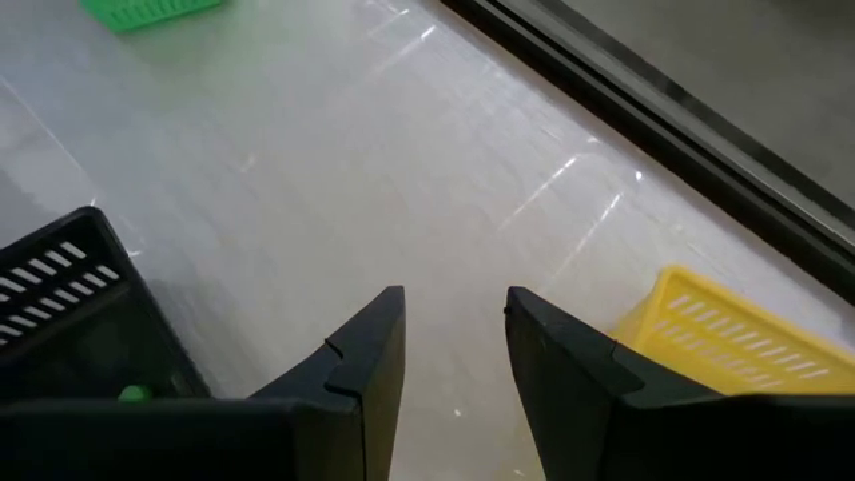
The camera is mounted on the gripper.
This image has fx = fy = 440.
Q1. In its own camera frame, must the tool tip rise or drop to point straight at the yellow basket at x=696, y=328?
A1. Down

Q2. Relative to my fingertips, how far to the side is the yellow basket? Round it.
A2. 0.13 m to the right

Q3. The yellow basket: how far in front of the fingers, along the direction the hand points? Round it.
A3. 0.10 m

